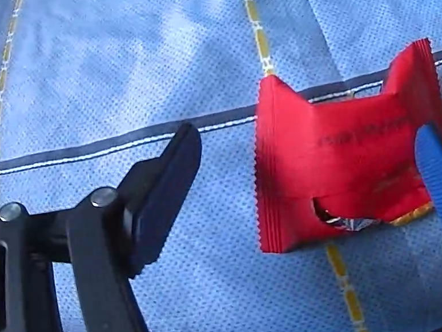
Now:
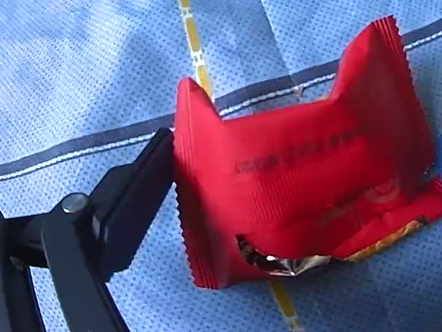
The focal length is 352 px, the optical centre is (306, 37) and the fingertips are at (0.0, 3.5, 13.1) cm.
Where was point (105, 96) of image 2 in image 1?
[183, 90]
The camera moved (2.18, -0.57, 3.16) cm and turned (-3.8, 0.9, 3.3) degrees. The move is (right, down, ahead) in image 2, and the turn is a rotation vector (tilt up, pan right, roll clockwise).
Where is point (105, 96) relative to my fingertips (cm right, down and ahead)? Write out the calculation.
In image 1: (183, 90)
Lens distortion: too large to triangulate
Estimated depth ≈ 12.1 cm
Right of the camera ≈ -7.9 cm
Down from the camera ≈ 2.3 cm
Offset = (right, down, depth) - fingertips = (-7.9, 2.3, 12.1) - (0.0, 3.5, 13.1) = (-7.9, -1.2, -1.0) cm
Is that point where the fingertips would close? no
